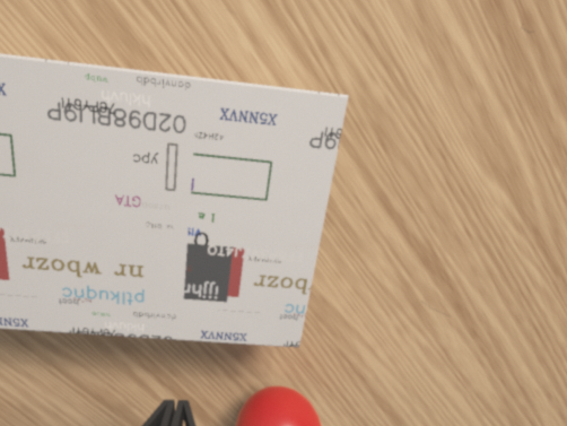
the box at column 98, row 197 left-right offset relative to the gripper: left by 31 mm
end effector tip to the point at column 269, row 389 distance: 92 mm
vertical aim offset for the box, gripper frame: up by 62 mm
